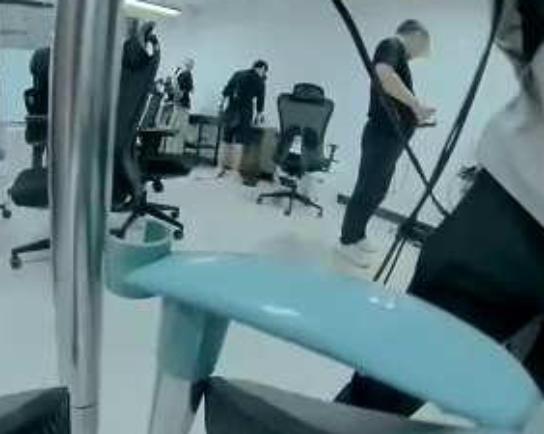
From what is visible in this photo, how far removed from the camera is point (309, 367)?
3.366 ft

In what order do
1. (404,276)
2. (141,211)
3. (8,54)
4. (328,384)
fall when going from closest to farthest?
(328,384) < (141,211) < (404,276) < (8,54)

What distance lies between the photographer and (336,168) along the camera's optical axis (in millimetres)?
3946

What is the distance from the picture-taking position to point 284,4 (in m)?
3.94

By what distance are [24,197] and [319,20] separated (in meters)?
4.26

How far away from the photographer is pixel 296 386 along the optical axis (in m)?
0.91

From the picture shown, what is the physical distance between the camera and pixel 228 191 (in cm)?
327.1

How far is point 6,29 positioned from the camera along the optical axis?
2818mm

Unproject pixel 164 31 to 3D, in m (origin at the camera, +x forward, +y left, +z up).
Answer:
(4.724, 1.657, 3.476)

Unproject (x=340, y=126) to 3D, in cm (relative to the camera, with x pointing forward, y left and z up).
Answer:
(388.4, -89.3, 112.3)

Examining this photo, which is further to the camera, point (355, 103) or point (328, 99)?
point (355, 103)

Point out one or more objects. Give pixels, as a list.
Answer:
- thick metal pole [93, 49]

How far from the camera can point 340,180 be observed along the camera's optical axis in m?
3.94

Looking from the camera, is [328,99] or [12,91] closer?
[328,99]

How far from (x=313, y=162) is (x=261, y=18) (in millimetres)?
2857

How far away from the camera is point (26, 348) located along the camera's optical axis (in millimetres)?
627

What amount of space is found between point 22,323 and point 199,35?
5110mm

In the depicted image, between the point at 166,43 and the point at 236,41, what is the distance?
4.800 ft
